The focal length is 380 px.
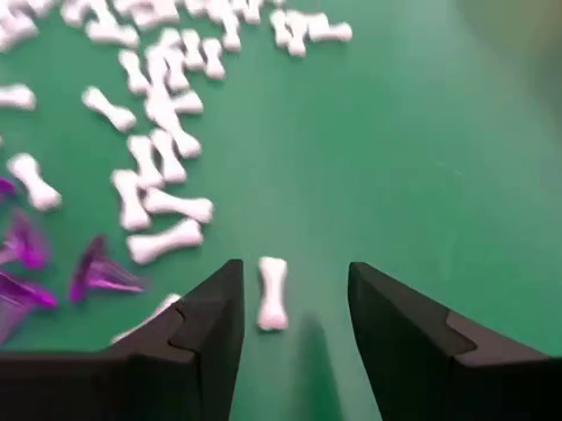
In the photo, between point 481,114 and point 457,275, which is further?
point 481,114

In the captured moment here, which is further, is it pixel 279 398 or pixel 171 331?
pixel 279 398

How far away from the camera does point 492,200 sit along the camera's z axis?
0.556ft

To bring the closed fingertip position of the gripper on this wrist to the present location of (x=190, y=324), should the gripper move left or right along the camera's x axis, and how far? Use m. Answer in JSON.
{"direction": "left", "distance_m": 0.021}

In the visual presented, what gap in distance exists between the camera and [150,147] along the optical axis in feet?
0.50

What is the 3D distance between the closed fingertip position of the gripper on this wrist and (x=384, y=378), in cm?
3.7

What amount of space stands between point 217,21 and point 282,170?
0.359ft

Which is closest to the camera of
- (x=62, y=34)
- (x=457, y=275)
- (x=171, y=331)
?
(x=171, y=331)

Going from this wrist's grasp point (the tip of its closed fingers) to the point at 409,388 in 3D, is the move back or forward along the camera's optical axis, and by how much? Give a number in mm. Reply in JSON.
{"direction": "back", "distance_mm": 38}

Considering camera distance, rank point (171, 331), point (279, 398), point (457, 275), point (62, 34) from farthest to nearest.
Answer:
point (62, 34), point (457, 275), point (279, 398), point (171, 331)

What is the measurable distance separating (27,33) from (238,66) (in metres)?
0.11

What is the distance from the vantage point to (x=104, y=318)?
11.6 centimetres

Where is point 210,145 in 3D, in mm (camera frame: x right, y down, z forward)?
(-31, -28, 162)

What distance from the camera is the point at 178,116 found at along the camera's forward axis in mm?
168

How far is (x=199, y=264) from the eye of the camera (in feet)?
0.43

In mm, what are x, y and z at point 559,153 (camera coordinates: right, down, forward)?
(137, -28, 193)

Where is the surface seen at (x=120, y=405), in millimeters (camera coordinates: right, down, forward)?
(-15, 18, 34)

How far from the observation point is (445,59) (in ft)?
0.74

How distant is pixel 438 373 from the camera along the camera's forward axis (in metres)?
0.06

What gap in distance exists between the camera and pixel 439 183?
171 mm

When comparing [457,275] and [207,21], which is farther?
[207,21]

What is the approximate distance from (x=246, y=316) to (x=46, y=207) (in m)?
0.08

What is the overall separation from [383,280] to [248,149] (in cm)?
9.3

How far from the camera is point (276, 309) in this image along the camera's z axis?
125mm

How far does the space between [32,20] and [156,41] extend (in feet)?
0.21

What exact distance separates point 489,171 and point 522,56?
10.8cm

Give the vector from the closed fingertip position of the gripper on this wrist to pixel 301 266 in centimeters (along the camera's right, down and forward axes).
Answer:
(0.2, 0.1, 2.8)
